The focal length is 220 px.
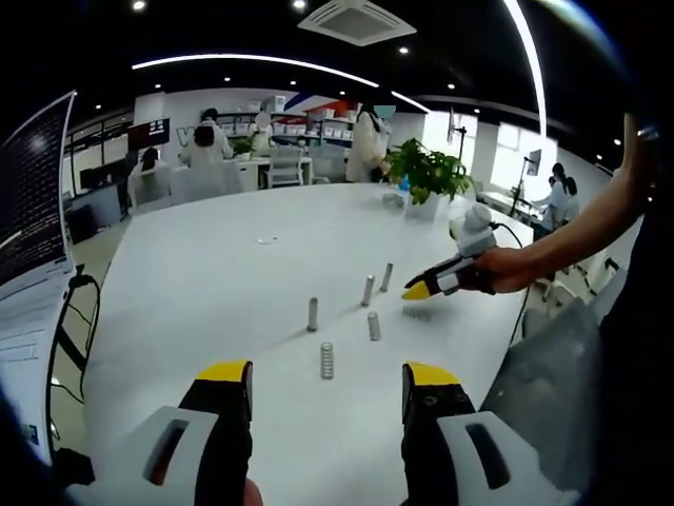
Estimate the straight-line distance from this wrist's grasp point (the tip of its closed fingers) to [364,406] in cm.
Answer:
15.6

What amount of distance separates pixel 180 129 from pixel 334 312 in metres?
5.649

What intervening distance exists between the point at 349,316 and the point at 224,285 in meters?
0.242

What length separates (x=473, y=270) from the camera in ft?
0.950

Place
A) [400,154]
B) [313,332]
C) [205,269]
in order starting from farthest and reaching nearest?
[400,154]
[205,269]
[313,332]

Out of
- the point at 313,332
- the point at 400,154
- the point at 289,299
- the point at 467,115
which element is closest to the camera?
the point at 313,332

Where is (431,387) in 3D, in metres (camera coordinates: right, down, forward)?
(0.044, 0.055, 0.079)

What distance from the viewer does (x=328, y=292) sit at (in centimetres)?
40.6

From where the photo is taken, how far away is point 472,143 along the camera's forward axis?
425.6cm

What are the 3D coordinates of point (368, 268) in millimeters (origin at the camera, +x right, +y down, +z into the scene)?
(82, 13, 494)

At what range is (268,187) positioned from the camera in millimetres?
2913

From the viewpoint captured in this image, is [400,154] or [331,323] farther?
[400,154]

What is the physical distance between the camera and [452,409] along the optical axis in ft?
0.201

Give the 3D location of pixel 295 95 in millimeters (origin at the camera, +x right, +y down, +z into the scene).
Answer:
(-944, -4373, 4590)

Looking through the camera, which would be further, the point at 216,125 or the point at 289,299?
the point at 216,125

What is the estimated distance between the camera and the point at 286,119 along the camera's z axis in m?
4.772

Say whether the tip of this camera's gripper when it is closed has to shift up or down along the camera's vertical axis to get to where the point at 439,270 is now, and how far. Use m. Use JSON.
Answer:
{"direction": "up", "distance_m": 0.044}

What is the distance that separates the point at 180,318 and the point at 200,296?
64 mm

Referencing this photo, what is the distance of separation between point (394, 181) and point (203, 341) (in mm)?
969

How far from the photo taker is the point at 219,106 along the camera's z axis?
3.800 meters

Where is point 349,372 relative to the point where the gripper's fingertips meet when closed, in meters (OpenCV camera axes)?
(0.019, 0.084, 0.147)

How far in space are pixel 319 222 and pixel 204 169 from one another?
0.814 meters

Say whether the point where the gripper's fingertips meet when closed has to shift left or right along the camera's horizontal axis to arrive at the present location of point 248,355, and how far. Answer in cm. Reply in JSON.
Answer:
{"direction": "left", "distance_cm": 11.7}

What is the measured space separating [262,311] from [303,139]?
219.66 inches

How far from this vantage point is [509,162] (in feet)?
11.887

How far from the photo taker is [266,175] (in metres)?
2.875

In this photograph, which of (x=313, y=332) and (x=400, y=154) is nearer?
(x=313, y=332)
